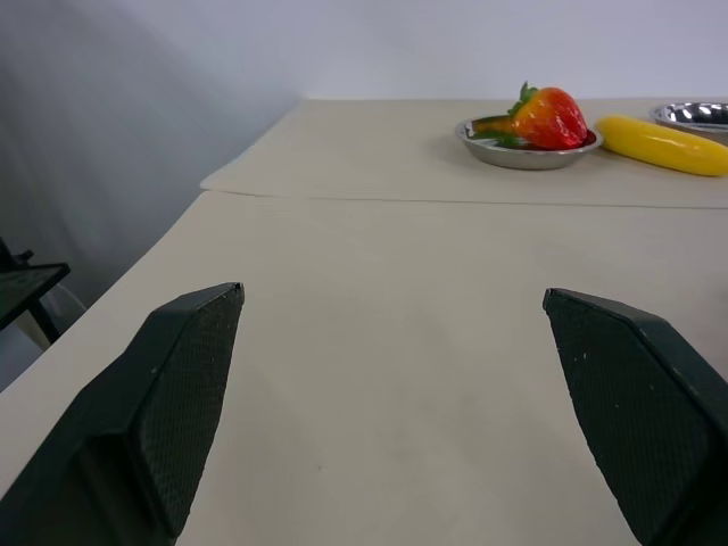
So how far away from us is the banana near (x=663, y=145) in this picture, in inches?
It's about 16.8 in away.

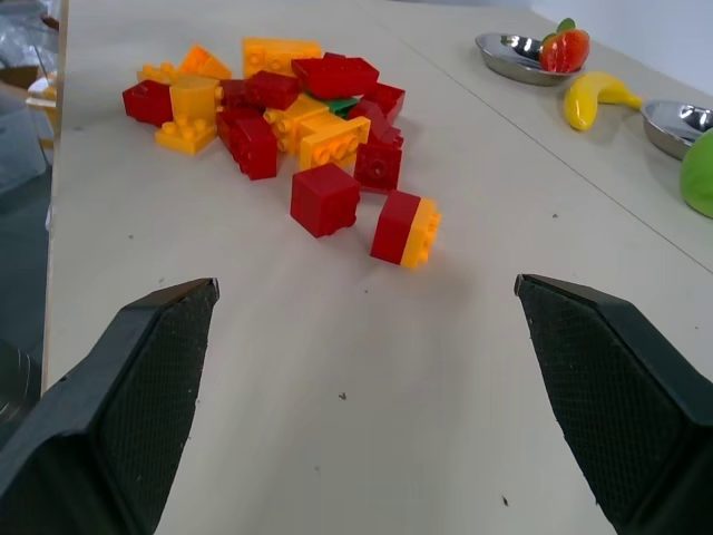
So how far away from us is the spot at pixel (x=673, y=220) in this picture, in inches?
It's about 14.0 in away.

